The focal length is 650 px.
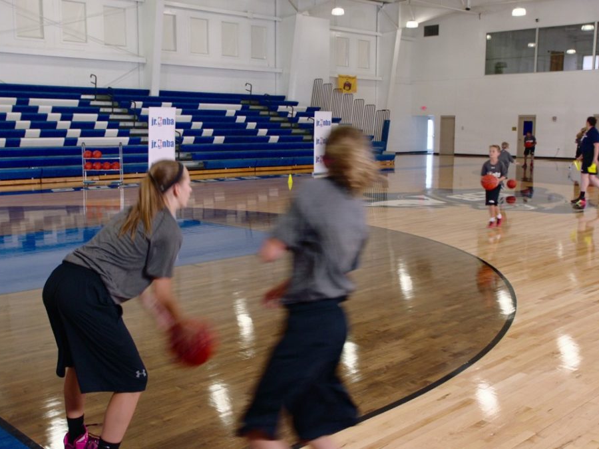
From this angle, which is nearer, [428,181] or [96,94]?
[428,181]

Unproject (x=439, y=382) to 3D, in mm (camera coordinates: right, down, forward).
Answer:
(888, 1005, 4168)

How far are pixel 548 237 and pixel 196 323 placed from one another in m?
7.96

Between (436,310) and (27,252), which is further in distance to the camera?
(27,252)

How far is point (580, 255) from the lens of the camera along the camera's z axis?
8367 millimetres

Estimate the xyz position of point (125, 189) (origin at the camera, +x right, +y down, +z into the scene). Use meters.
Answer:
(-4.32, -0.86, 16.15)

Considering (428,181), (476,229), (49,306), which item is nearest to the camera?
(49,306)

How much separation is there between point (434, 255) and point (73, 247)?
4.69 metres

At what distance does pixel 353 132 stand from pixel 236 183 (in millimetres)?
15617

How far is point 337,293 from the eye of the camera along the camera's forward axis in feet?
8.08

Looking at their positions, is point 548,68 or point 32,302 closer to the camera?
point 32,302

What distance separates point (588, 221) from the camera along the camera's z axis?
36.9ft

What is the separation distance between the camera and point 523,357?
4.64 metres

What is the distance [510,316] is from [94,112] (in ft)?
58.8

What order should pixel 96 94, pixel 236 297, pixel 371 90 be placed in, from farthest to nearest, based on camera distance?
pixel 371 90
pixel 96 94
pixel 236 297

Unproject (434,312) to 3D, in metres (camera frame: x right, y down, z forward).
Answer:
(1.20, 0.78, 5.82)

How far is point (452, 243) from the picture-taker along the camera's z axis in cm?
915

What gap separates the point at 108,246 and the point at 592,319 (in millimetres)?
4376

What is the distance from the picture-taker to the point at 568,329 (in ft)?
17.4

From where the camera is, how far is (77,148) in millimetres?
18819

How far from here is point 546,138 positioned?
30833 mm

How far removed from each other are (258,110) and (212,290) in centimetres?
2034

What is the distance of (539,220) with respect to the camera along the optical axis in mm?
11381
